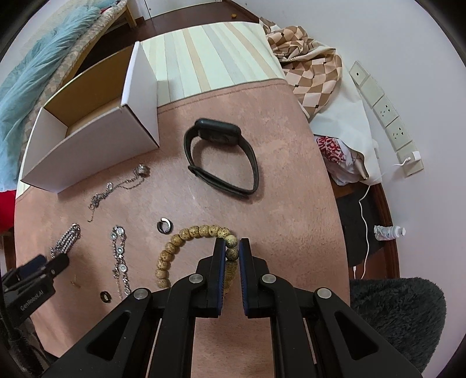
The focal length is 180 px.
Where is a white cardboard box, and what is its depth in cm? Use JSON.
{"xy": [99, 121], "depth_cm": 9.9}
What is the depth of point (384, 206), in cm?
51.3
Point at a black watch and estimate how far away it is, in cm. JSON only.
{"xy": [217, 131], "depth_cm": 13.8}
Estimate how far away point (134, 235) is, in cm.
14.8
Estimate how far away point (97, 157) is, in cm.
13.9
